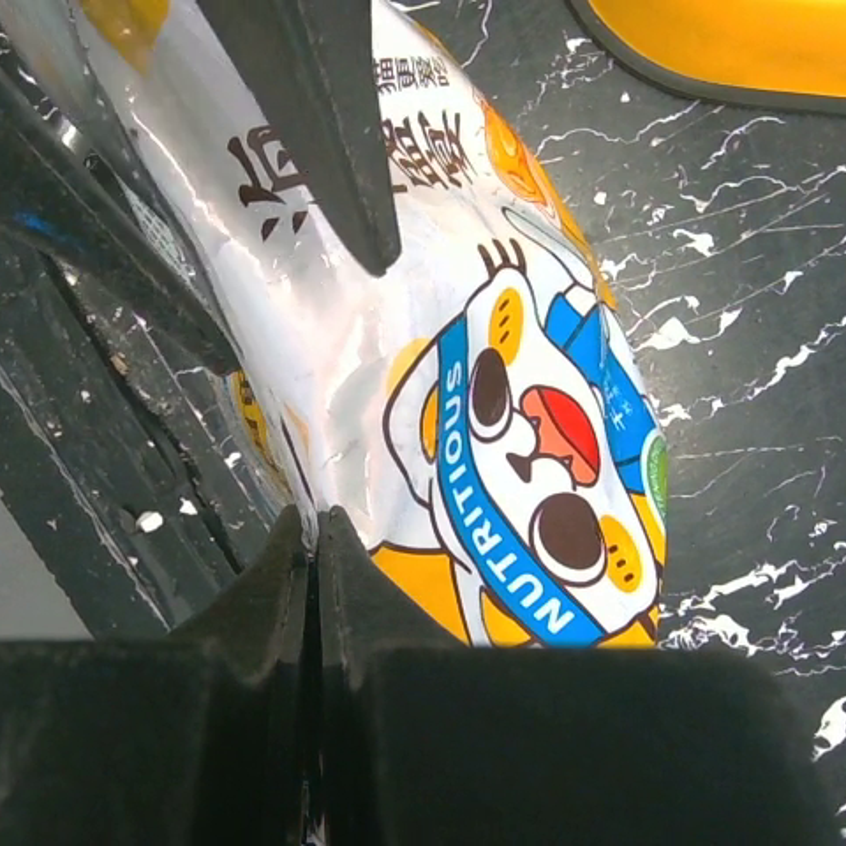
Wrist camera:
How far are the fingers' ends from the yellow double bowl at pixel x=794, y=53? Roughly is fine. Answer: About 325 mm
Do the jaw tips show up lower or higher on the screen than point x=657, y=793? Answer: Higher
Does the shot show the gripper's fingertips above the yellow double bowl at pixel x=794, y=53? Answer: No
